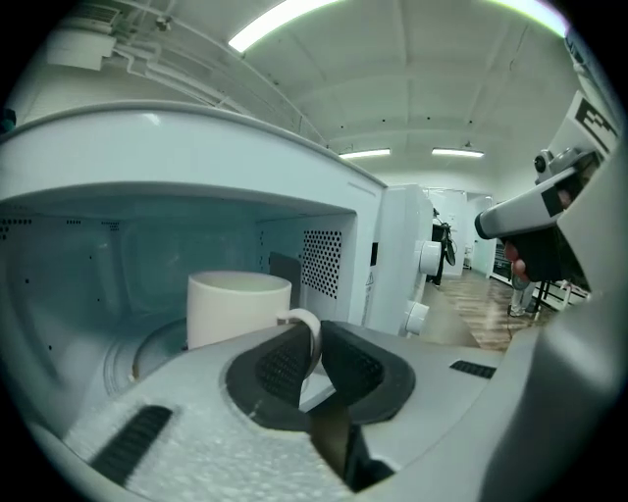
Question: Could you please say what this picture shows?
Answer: A gripper with dark jaws is at the handle of a white mug inside an open white microwave.

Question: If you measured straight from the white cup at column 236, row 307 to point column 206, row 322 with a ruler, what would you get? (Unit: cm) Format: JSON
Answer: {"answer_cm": 2.8}

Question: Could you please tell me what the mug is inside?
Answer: An open white microwave

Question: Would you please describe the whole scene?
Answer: A wide-angle view shows a gripper with black jaws at the handle of a white mug, which is inside an open microwave. To the right, a hand holds another grey and black device. Behind it is a bright room with a wood-look floor, white walls and long ceiling lights.

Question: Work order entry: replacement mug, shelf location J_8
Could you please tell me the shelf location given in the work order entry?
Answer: J_8

